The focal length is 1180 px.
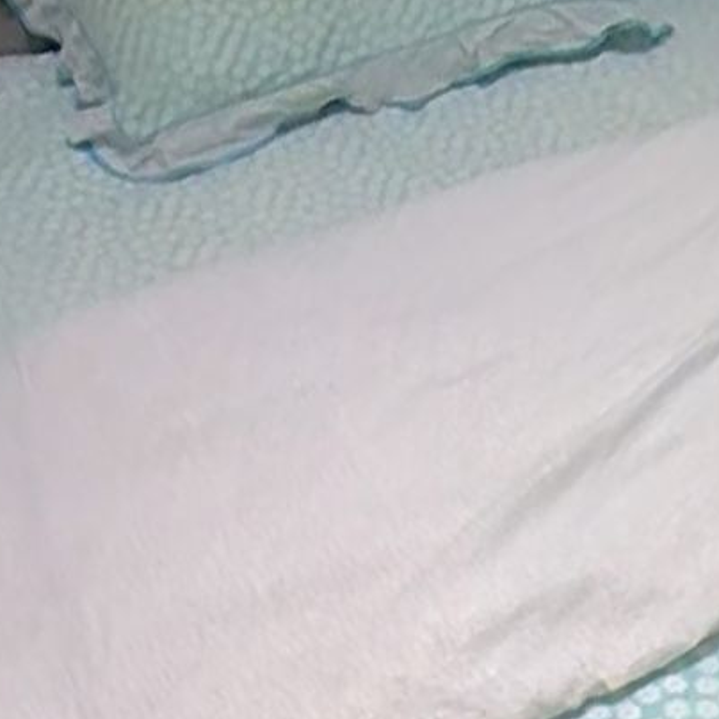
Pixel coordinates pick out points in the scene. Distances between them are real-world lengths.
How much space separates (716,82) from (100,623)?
1076 mm

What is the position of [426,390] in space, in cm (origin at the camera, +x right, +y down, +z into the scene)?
(5.5, 2.6, 97.5)

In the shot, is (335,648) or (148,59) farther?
(148,59)

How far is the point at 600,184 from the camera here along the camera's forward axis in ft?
4.051

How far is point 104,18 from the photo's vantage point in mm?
1512

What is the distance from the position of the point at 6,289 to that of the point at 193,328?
22.6 centimetres

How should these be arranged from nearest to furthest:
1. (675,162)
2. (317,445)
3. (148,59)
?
(317,445) → (675,162) → (148,59)

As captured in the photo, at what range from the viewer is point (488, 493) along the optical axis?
2.877 ft

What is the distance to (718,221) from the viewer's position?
3.859 feet

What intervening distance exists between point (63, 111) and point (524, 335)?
2.500 feet

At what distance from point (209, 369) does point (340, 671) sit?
0.343 meters

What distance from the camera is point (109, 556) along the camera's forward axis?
0.904 m

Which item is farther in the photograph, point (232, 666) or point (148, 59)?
point (148, 59)

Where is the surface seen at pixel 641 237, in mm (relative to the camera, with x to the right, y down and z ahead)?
(274, -118, 1145)

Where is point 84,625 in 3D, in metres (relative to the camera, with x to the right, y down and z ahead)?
(-0.198, 0.192, 0.856)

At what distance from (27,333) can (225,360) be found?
0.215 meters

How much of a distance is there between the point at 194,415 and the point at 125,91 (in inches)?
24.16

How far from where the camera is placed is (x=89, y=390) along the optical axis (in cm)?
103.3

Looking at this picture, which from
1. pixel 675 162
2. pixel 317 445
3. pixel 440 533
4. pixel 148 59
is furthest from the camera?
pixel 148 59

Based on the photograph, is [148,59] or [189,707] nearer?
[189,707]

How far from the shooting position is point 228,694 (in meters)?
0.766

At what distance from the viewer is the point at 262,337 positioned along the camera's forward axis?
1053 mm

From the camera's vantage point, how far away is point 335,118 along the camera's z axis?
146.5 centimetres
